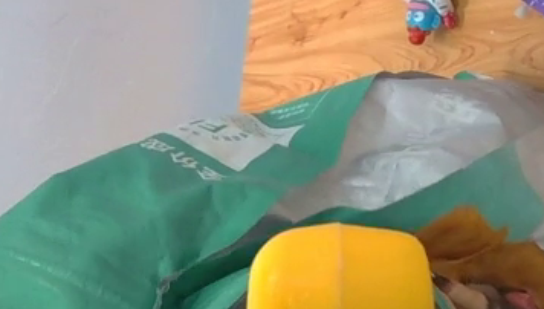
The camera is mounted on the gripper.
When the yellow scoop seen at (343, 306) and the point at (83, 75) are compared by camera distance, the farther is the point at (83, 75).
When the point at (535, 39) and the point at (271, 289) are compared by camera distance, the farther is the point at (535, 39).
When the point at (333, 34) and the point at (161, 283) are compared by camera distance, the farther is the point at (333, 34).
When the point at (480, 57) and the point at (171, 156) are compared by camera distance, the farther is the point at (480, 57).
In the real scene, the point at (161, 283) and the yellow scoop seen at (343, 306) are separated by 8.6 centimetres, point to point.
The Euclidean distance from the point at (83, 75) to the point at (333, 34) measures 28.4 centimetres.
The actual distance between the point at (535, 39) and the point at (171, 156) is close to 34.1 centimetres.
